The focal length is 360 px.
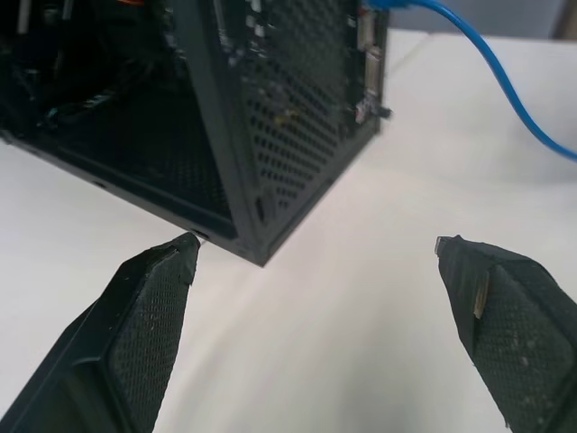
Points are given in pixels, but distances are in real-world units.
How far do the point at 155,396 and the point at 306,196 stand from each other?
0.623ft

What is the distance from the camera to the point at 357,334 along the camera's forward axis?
188mm

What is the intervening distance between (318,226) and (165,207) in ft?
0.395

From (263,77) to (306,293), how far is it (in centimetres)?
12.4

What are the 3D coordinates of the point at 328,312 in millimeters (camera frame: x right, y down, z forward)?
(23, 52, 203)

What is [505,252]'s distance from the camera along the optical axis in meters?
0.078

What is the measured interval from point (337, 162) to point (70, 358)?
0.244 m

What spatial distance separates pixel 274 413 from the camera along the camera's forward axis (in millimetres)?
167

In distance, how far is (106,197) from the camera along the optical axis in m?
0.312

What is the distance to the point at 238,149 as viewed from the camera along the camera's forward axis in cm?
17.4

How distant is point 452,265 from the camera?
0.092m

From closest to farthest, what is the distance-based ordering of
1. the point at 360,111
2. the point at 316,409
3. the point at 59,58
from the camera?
the point at 316,409
the point at 360,111
the point at 59,58

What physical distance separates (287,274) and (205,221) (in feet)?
0.245

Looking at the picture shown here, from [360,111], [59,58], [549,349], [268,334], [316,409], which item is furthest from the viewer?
[59,58]

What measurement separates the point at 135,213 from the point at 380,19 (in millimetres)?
242

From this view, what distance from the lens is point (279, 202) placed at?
22.3 cm

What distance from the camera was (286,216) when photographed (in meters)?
0.237

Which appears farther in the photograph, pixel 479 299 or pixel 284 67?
pixel 284 67

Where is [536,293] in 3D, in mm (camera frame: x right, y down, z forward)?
(45, 13, 64)

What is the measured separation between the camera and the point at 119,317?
0.062 meters

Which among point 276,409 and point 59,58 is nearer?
point 276,409

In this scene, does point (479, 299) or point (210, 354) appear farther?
point (210, 354)

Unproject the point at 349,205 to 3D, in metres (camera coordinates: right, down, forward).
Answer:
(0.046, -0.012, 0.268)
